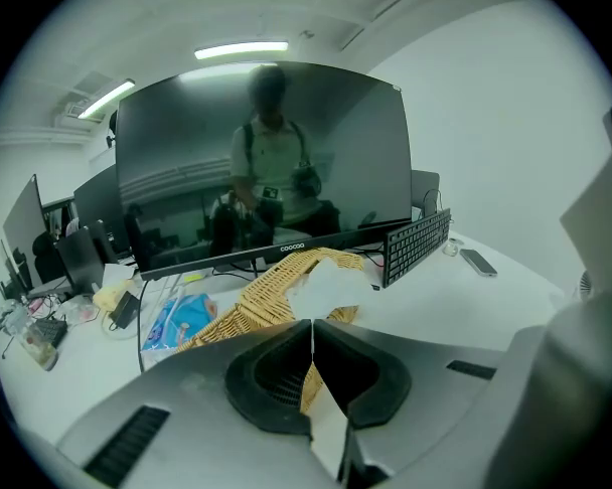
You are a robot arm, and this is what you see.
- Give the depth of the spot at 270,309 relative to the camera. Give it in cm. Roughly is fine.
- approx. 17 centimetres
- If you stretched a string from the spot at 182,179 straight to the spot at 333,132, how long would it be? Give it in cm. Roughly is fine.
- approx. 27 centimetres
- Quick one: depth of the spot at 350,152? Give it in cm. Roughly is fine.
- approx. 25 centimetres
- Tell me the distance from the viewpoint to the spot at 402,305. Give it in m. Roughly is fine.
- approx. 0.26 metres
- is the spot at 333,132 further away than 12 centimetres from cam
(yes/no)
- yes
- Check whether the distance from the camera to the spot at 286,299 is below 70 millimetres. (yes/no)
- no
